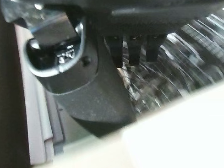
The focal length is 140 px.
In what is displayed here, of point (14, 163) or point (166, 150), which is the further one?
point (14, 163)

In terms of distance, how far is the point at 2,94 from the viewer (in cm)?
15.5

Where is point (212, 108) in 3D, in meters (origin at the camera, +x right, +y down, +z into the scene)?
(0.069, 0.017, 0.091)

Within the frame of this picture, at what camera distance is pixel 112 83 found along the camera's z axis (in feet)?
0.23

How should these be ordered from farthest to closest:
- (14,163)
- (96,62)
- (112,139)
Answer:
1. (14,163)
2. (112,139)
3. (96,62)

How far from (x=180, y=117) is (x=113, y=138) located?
0.04m

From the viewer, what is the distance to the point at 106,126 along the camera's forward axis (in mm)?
80

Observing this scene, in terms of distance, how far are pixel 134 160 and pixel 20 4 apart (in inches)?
3.45

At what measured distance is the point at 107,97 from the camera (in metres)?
0.07

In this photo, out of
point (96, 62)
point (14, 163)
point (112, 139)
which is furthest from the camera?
point (14, 163)

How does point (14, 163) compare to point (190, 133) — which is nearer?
point (190, 133)

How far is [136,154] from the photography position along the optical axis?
3.19 inches

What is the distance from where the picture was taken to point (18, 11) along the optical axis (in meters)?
0.05

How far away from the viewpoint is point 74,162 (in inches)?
3.12

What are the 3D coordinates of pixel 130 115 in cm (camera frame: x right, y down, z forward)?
(1.2, 2.0, 8.6)

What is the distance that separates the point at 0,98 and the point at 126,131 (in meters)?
0.14

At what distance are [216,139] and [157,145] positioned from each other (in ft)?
0.10

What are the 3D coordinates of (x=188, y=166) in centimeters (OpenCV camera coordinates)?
(4.1, 4.5, 7.1)

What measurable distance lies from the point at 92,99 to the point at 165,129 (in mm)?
50

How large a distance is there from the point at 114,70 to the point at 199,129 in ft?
0.20

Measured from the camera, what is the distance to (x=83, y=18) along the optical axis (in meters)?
0.05

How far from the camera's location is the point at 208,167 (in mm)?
65
